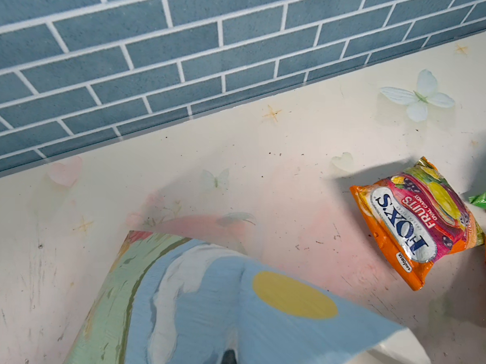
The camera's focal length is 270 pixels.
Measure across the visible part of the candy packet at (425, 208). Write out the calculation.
Actual span ≈ 12.5 cm
Endpoints: (377, 243), (452, 189)
Apparent span = sqrt((452 - 377)^2 + (243 - 189)^2) = 92 px
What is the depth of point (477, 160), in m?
0.415
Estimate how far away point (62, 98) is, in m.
0.373
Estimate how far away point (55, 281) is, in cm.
35.9
